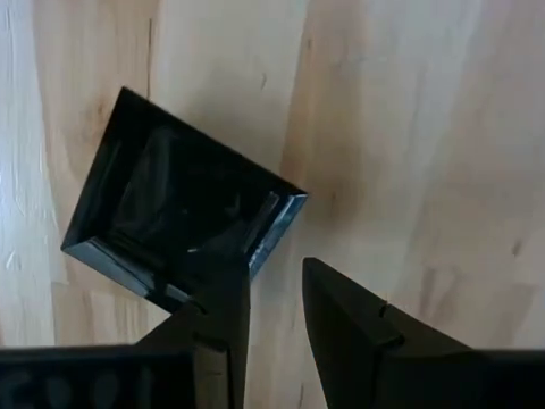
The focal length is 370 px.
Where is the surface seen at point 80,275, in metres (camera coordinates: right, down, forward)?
(-0.083, 0.031, 0.152)

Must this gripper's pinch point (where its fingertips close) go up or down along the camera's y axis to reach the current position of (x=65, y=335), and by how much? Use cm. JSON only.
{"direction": "down", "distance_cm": 4.1}

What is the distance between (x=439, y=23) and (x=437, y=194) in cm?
5.5

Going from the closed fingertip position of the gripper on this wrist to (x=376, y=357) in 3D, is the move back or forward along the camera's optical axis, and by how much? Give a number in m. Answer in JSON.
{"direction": "back", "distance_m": 0.049}

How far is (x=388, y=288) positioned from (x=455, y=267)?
25 mm

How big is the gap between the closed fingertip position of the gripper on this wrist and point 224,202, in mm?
29

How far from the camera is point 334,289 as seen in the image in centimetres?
8.3

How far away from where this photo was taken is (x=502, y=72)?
0.119 metres

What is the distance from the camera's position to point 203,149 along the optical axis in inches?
4.52

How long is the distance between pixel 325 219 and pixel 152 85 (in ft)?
0.256

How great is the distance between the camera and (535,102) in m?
0.121

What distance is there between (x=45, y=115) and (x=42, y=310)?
89mm

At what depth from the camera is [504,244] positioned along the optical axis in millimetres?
137

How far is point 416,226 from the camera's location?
137 millimetres

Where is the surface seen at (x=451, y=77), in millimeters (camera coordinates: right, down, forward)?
(56, -40, 121)

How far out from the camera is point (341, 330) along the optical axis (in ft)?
0.246

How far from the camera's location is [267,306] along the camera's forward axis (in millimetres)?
147

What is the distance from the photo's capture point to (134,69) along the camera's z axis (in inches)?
4.98

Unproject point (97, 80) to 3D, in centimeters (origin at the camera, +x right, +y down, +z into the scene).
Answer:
(-6.3, -4.5, 12.8)

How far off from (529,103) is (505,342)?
3.48 inches

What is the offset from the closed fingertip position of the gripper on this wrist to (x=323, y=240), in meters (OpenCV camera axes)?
(0.017, -0.007, 0.030)

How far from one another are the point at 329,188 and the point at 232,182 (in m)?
0.038
